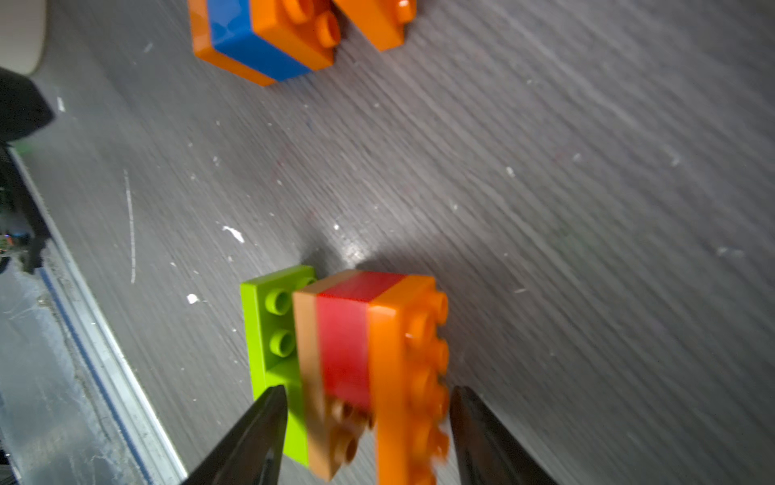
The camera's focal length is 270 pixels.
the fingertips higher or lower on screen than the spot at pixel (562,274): lower
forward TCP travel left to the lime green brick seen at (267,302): 1.9 centimetres
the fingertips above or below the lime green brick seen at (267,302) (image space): below
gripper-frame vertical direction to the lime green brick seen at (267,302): up
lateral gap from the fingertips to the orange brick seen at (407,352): 0.8 centimetres right
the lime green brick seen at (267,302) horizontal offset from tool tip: 4.2 centimetres left
